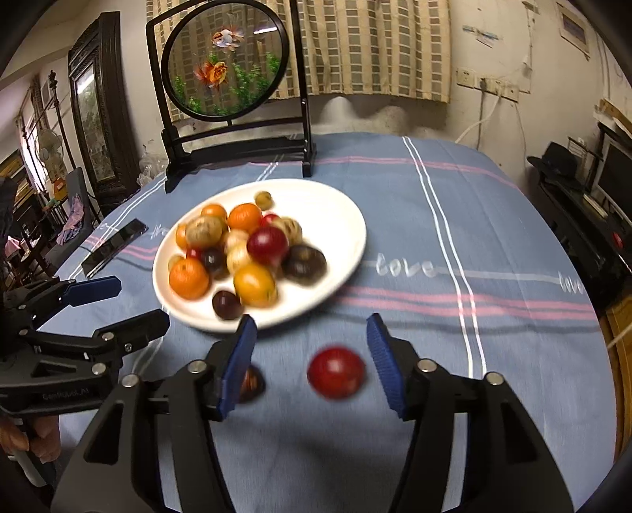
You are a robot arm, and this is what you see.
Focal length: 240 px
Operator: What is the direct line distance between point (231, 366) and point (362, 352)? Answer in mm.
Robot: 133 mm
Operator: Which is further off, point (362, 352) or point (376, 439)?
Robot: Point (362, 352)
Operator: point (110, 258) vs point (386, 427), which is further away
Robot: Point (110, 258)
